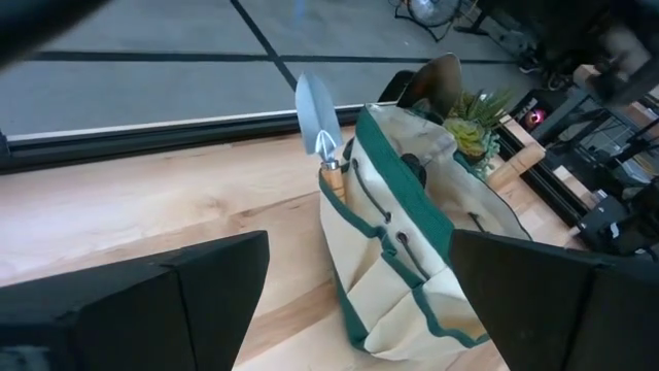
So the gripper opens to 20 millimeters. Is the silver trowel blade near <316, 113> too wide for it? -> Yes.
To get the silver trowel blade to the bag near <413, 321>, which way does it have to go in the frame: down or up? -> down
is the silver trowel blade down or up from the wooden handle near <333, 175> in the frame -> up
